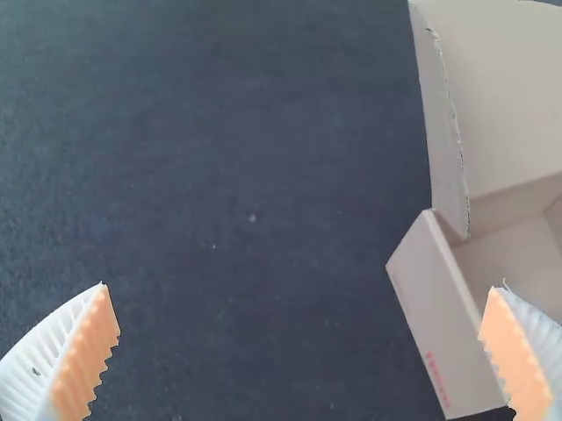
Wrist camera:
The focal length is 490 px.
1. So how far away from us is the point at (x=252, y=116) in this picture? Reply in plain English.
The depth is 40.1cm.
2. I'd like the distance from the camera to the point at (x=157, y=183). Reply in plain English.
It's about 36.0cm away.
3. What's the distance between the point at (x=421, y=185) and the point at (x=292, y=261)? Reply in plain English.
Best guess: 12.7cm.
